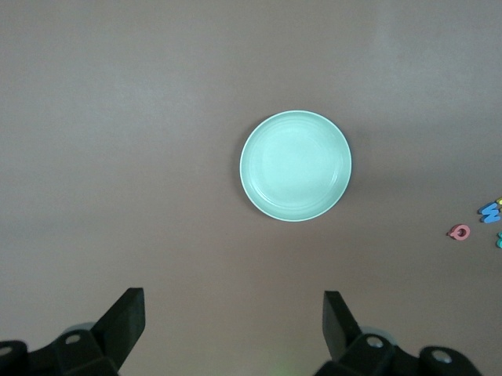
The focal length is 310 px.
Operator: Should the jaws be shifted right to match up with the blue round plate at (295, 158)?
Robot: yep
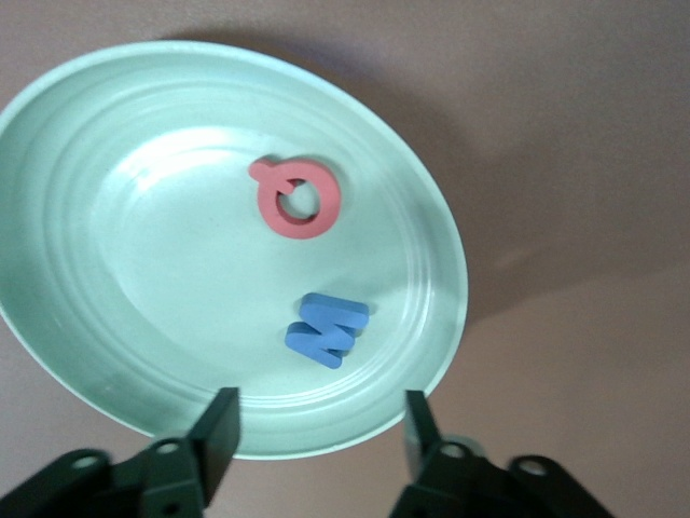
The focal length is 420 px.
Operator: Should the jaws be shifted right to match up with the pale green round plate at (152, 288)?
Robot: nope
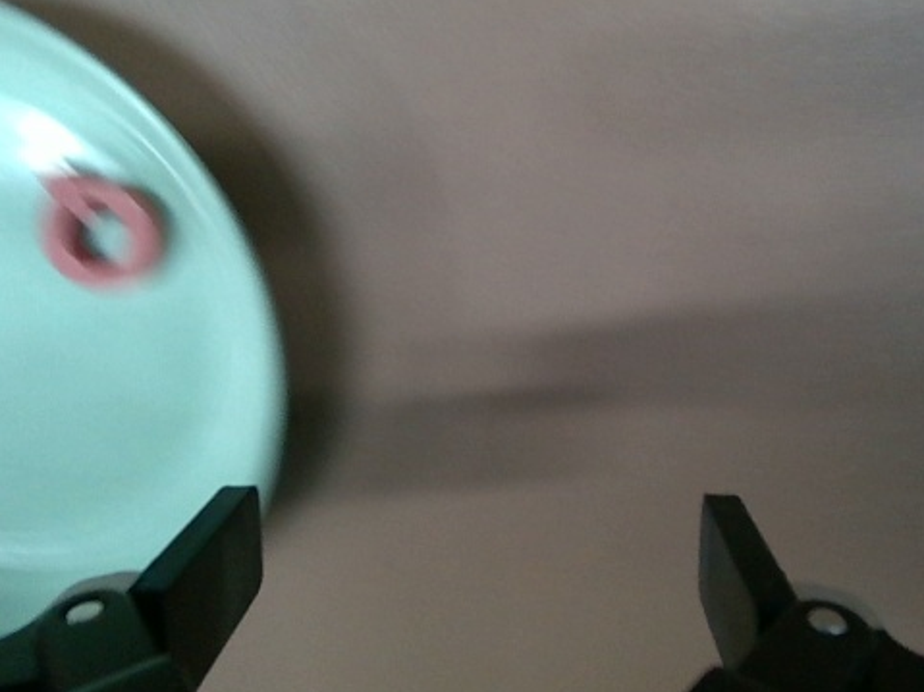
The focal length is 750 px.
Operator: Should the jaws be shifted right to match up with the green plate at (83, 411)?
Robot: nope
